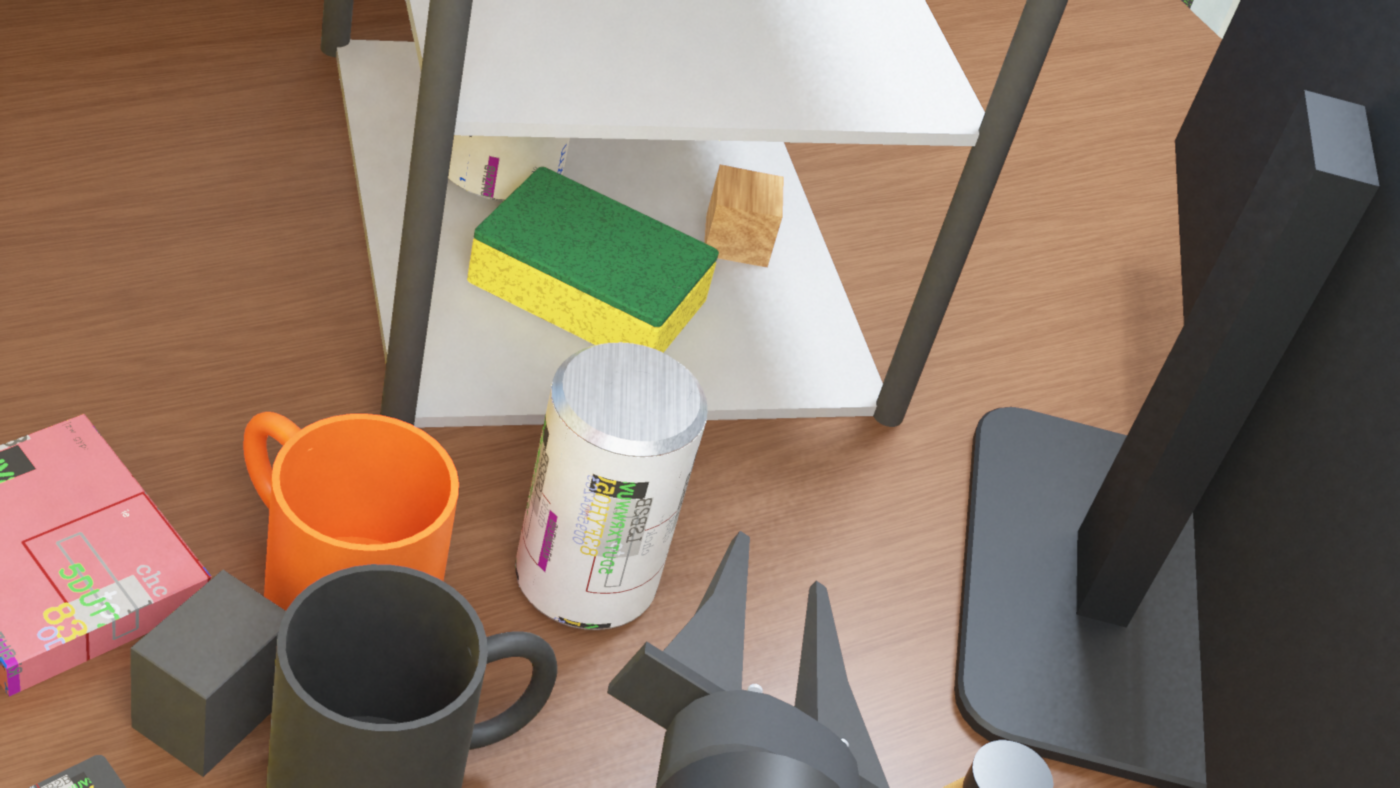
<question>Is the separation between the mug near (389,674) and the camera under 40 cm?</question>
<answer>No.</answer>
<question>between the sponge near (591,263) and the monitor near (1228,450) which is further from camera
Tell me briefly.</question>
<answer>The sponge, it's more distant.</answer>
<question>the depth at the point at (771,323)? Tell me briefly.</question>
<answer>Somewhere near 100.5 cm.</answer>
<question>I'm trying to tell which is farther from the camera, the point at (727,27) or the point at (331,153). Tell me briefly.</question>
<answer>Probably the point at (331,153).</answer>
